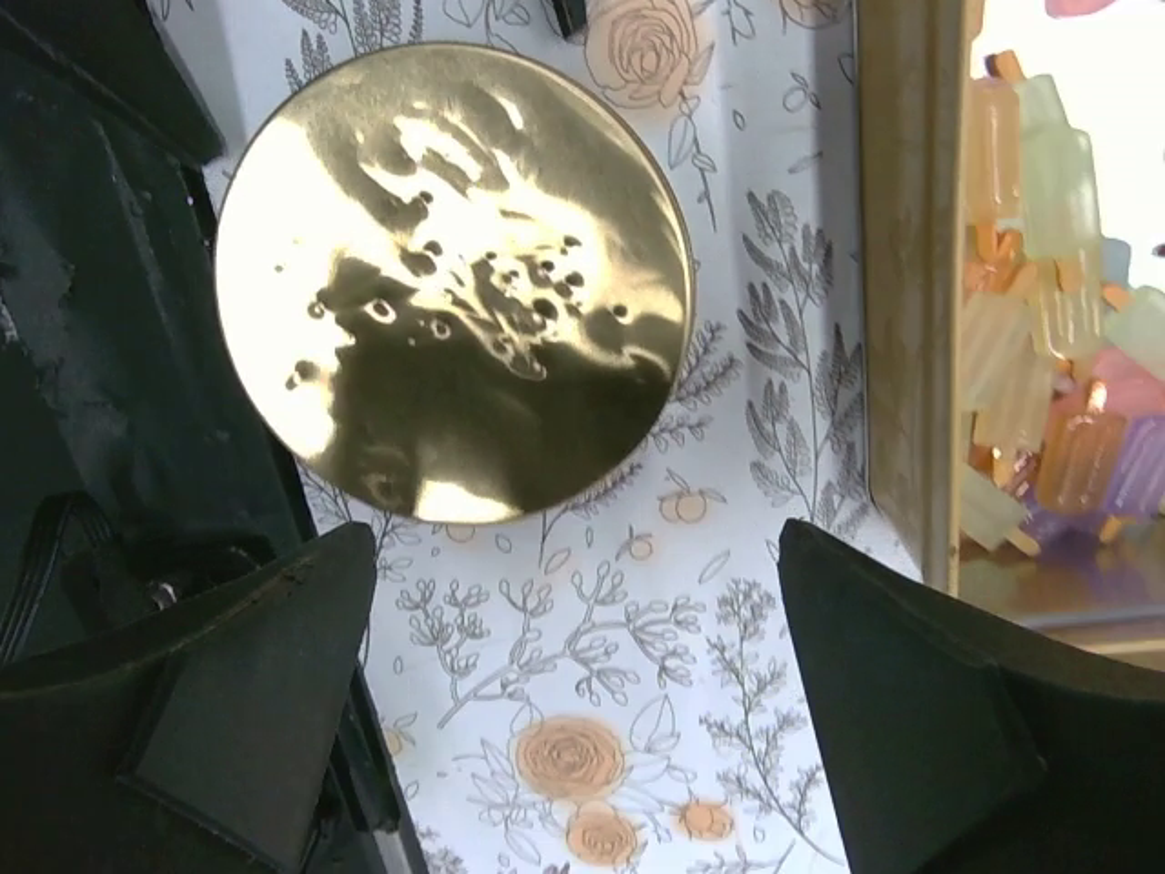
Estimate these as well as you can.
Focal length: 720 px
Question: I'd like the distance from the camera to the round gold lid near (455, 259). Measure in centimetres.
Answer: 12.0 centimetres

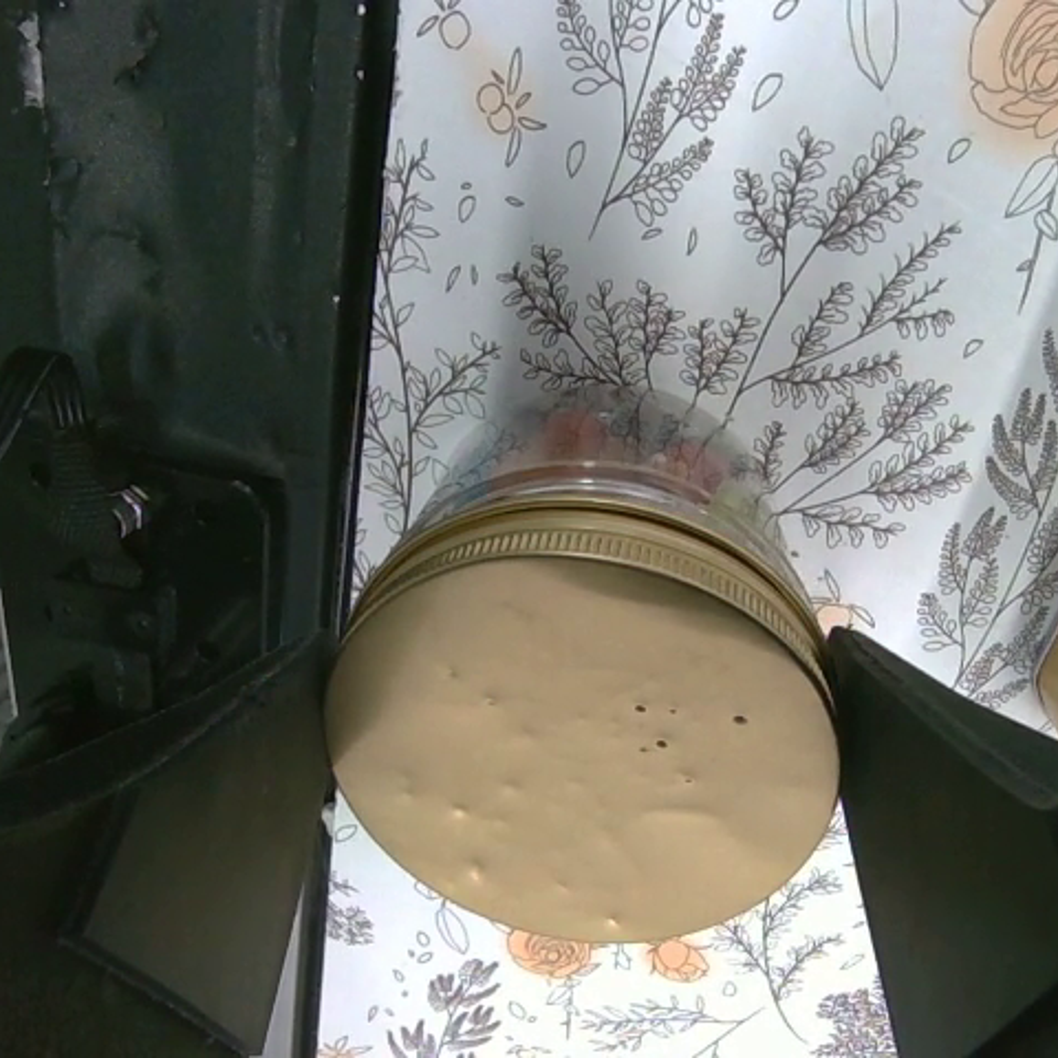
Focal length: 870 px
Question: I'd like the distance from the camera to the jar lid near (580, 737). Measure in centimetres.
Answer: 12.6 centimetres

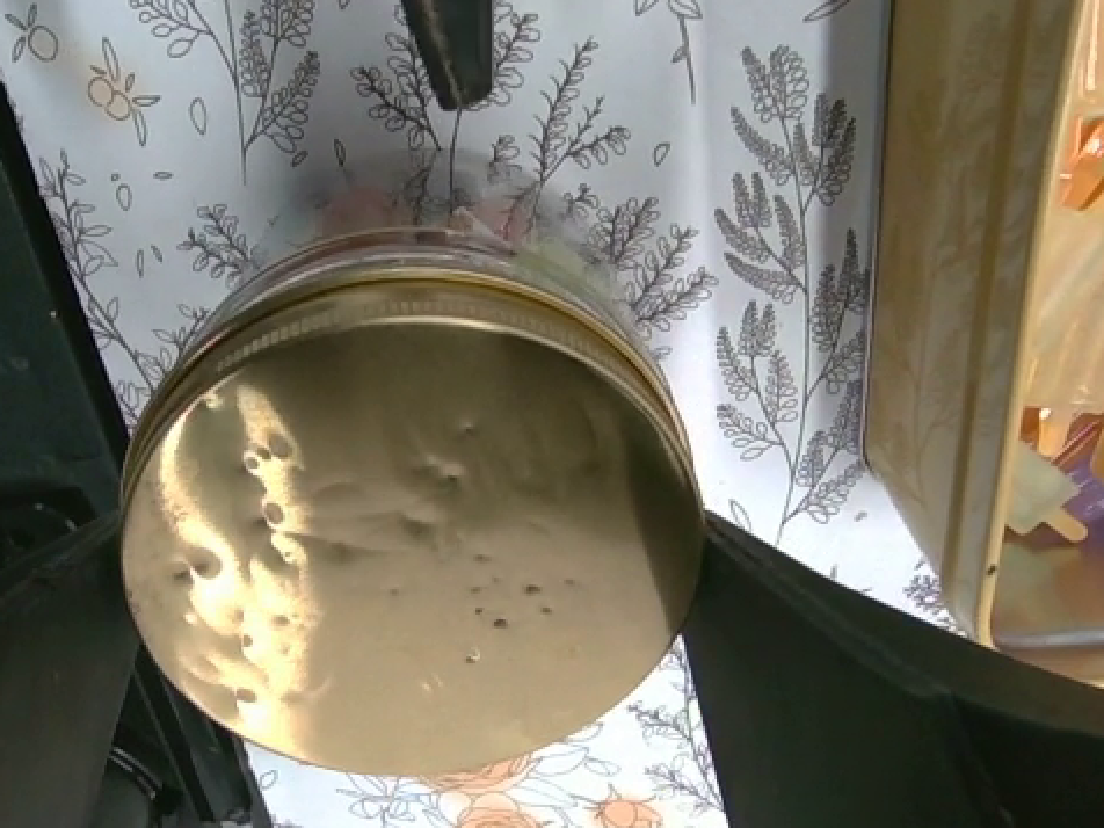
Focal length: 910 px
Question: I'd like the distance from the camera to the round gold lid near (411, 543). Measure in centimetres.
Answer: 12.2 centimetres

